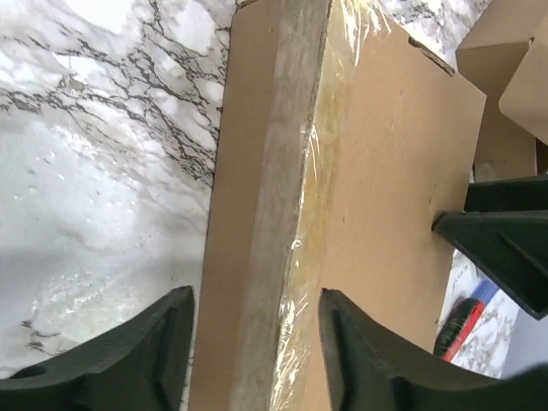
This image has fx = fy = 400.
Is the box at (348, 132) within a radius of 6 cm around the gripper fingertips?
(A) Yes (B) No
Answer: B
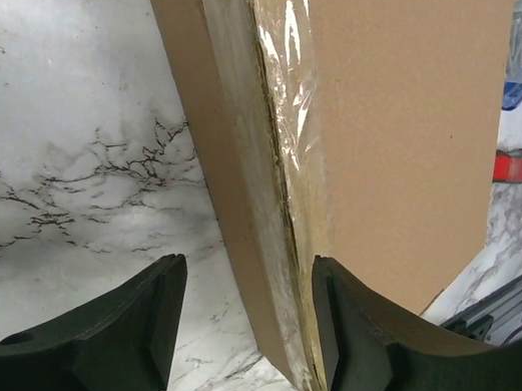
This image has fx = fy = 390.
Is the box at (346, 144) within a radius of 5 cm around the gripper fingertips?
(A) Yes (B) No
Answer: B
